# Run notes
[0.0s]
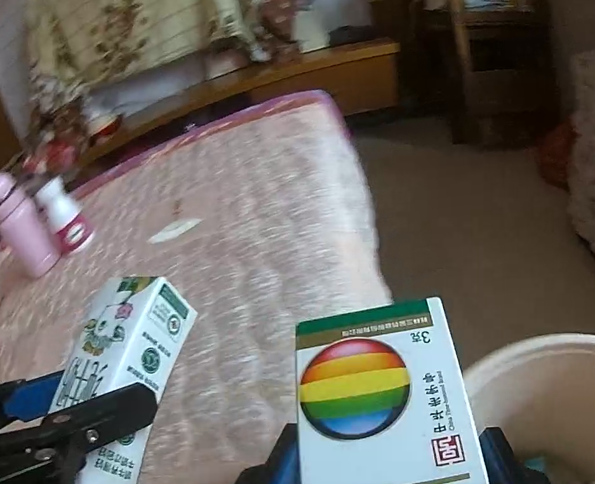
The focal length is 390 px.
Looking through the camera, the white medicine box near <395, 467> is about 8 cm away.
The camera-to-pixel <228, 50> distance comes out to 156 cm.
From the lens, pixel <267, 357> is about 24 cm away.
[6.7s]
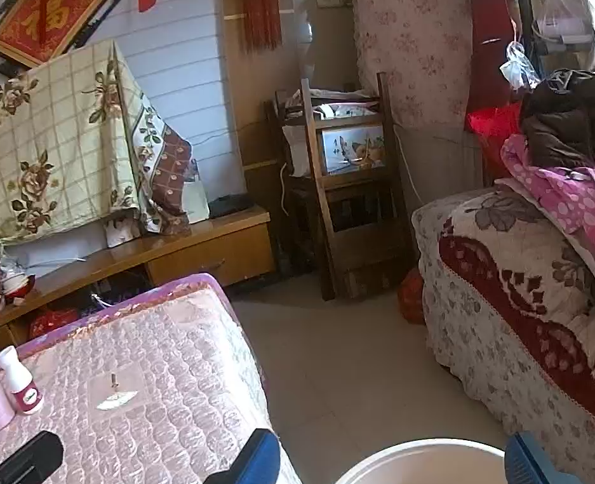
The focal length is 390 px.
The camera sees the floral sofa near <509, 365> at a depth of 67 cm.
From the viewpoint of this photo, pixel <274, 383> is 120 cm away.
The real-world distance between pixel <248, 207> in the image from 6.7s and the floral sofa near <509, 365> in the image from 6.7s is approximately 140 cm.
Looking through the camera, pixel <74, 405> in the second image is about 50 cm away.
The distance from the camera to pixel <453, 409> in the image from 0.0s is 9 cm.
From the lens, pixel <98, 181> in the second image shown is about 158 cm away.
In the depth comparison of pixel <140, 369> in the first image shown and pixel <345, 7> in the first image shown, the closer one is pixel <140, 369> in the first image shown.
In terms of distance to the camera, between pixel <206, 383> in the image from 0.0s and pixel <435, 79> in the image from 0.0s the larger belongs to pixel <435, 79> in the image from 0.0s.
